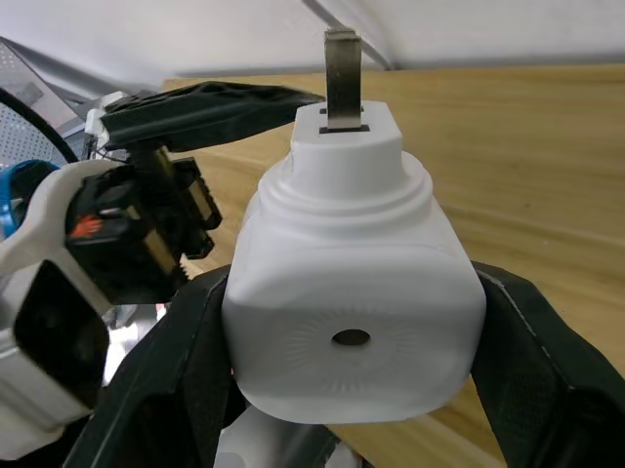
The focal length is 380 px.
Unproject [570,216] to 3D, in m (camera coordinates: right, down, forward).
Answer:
(0.155, -0.011, 0.226)

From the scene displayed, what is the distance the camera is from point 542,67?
0.839ft

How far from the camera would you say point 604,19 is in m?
0.20

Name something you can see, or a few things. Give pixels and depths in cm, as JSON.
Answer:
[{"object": "mosquito repellent heater", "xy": [353, 303], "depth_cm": 7.5}]

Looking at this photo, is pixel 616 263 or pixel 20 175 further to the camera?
pixel 616 263

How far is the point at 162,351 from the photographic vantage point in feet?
0.21

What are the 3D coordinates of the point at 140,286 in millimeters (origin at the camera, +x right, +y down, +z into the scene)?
(-63, 18, 137)

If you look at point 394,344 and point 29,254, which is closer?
point 394,344

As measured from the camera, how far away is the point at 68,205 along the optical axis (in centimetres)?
13.2

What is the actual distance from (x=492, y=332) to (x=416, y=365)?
1.8 cm

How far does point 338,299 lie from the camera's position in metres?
0.07

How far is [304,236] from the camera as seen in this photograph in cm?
7.5

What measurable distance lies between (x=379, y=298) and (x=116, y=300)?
111mm

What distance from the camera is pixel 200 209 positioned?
0.17 m

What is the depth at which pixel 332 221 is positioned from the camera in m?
0.07

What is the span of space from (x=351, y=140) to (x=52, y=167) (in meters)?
0.14

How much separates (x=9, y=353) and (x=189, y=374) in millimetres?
68

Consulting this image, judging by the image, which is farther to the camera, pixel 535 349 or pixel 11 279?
pixel 11 279
